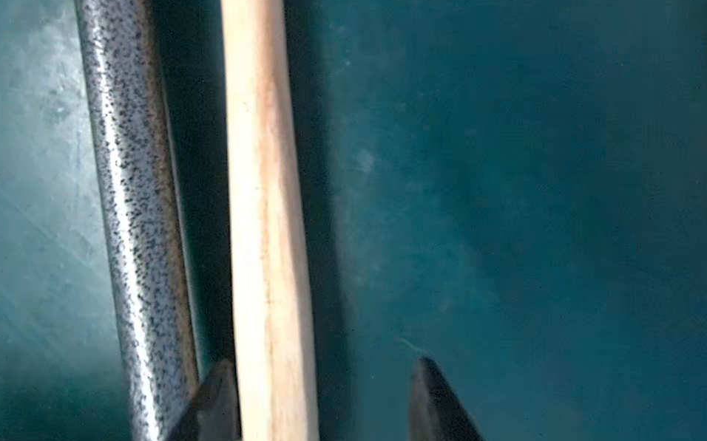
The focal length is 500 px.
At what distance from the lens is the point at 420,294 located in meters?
0.185

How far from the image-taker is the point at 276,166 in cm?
14.4

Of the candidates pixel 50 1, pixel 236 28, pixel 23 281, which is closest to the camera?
pixel 236 28

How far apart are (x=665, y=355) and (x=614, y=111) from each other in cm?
8.0

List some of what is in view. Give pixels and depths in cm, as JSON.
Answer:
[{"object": "red-gripped hoe", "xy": [122, 98], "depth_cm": 14.1}, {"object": "wooden-handled hoe", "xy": [262, 128], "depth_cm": 14.1}]

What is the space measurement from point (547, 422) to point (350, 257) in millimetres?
88

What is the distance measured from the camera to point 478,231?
0.178 meters

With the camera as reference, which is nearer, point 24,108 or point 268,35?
point 268,35

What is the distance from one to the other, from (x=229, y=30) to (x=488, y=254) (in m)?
0.111

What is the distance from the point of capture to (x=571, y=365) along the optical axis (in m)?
0.190

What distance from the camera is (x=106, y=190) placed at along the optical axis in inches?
5.84

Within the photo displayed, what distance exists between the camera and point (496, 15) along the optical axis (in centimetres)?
15.9

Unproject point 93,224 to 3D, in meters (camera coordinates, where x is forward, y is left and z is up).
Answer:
(0.179, 0.097, -0.001)

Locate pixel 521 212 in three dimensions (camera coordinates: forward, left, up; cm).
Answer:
(17.6, -5.6, 0.4)

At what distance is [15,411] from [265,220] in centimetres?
14.0

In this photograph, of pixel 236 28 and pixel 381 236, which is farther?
pixel 381 236

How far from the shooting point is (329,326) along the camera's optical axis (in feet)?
0.617

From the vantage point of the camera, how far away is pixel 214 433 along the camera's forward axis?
86mm
